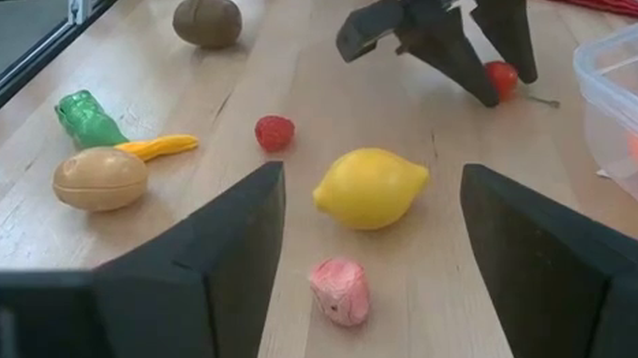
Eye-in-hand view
How far off is the yellow lemon seen at 370,187 from whoever took this picture? Measure in inches. 9.0
